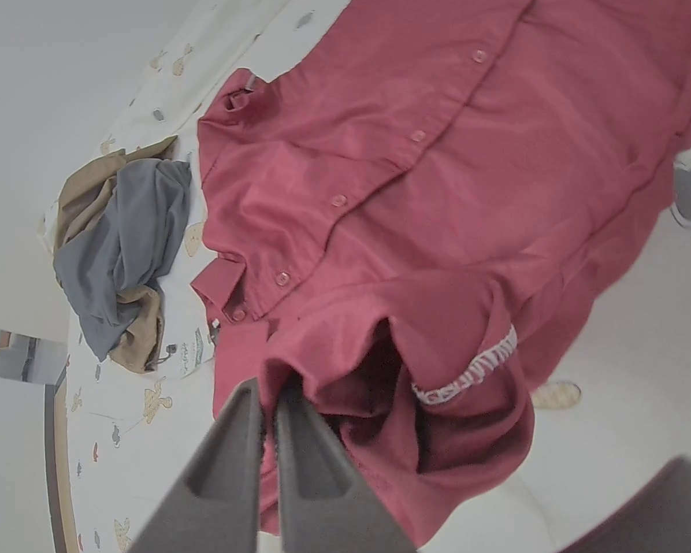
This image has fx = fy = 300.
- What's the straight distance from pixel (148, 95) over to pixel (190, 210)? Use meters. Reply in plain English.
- Measured point to point, pixel (148, 95) and pixel (190, 210) are 0.47m apart.
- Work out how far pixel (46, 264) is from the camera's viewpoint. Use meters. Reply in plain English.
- Pixel (46, 264) sits 1.01m from the camera.
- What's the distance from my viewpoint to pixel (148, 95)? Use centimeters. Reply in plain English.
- Pixel (148, 95) appears at a camera distance of 57cm.
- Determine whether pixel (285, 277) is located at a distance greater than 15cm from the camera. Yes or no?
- yes
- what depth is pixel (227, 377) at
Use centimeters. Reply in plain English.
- Pixel (227, 377) is at a depth of 25cm.
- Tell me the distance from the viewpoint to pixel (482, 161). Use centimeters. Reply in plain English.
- The range from the camera to pixel (482, 161) is 21cm.
